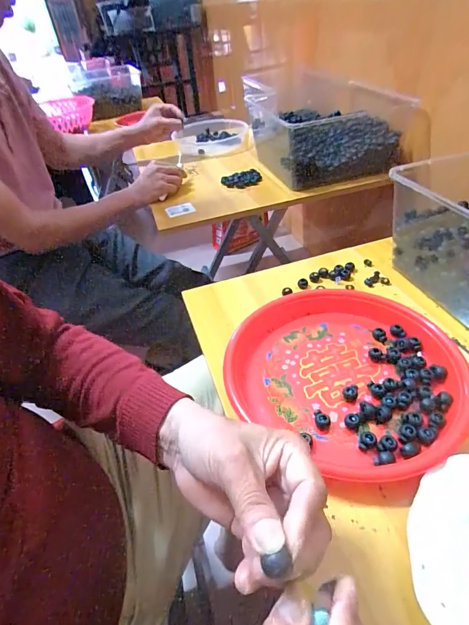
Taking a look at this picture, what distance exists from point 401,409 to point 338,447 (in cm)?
7.8

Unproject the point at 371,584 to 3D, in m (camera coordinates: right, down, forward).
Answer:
(0.104, 0.206, 0.272)

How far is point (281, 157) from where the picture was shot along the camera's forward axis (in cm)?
95.9

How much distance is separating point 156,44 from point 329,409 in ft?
7.62

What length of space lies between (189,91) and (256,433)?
7.588 ft

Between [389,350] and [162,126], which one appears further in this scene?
[162,126]

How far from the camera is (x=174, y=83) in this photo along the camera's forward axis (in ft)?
6.96

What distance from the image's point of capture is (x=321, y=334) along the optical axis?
0.46m

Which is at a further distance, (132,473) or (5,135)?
(5,135)

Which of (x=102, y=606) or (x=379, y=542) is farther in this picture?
(x=102, y=606)

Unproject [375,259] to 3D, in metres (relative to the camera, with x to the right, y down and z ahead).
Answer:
(0.226, -0.085, 0.574)

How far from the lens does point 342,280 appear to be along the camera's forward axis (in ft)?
1.78

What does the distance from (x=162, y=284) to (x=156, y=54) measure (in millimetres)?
1887

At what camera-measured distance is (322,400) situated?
0.39m

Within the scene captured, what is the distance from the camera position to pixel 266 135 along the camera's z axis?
1013 mm

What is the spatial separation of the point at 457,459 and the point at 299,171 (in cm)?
70.4

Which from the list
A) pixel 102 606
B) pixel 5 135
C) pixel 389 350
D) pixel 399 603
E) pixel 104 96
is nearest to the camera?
pixel 399 603

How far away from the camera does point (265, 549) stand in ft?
0.60

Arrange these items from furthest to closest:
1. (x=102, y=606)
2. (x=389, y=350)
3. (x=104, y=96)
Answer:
(x=104, y=96) → (x=389, y=350) → (x=102, y=606)

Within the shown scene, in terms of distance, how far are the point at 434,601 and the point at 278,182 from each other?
2.550ft

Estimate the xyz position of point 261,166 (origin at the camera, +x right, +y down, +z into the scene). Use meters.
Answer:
(0.069, -0.378, 0.935)

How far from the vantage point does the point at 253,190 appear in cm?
83.1

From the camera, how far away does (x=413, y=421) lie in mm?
354
